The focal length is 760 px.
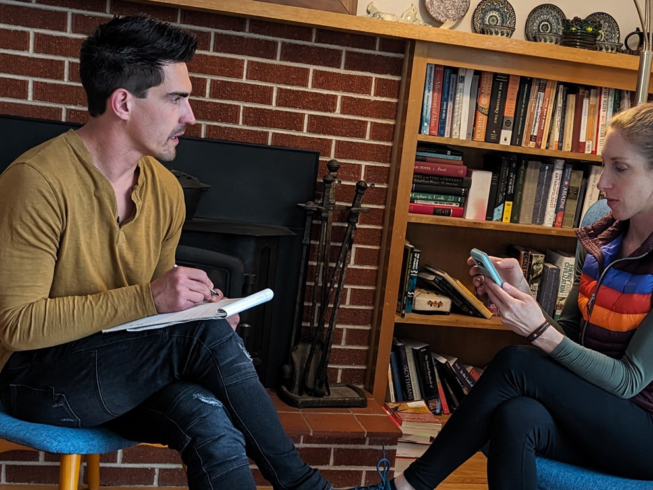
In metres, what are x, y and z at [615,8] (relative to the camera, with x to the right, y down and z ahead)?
(1.07, -0.87, 2.78)

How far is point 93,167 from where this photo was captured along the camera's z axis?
1568 millimetres

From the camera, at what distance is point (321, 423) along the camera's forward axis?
2308 mm

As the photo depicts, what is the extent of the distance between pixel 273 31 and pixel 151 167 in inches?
31.5

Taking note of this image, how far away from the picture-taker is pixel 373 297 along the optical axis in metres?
2.58

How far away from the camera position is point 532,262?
9.03 feet

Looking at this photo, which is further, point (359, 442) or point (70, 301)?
point (359, 442)

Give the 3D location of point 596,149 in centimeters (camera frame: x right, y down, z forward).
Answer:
(95, -34, 266)

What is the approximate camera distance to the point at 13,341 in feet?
4.73

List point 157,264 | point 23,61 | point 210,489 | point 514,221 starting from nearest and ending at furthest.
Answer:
point 210,489
point 157,264
point 23,61
point 514,221

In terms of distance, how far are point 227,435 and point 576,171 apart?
5.87ft

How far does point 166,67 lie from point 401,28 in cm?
93

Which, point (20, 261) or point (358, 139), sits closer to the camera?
point (20, 261)

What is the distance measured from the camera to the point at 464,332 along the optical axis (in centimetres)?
292

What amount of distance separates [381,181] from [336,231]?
224 mm

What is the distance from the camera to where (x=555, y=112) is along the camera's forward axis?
2632 millimetres

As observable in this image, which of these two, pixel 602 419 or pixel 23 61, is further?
pixel 23 61

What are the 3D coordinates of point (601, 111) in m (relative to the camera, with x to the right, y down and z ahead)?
(0.97, -0.47, 2.65)

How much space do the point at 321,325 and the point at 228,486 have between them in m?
1.06

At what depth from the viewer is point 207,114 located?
238cm

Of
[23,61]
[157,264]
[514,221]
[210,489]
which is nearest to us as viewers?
[210,489]

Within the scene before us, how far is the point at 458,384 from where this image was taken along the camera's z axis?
2.75m

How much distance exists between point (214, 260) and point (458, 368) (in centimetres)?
100
